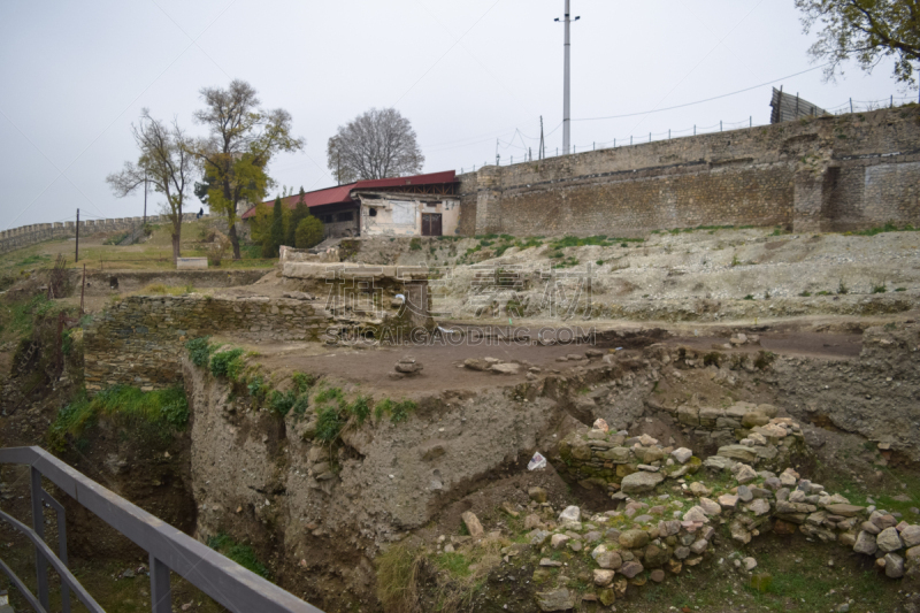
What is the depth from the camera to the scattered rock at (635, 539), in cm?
487.1
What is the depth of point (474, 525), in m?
5.43
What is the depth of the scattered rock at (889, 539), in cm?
497.7
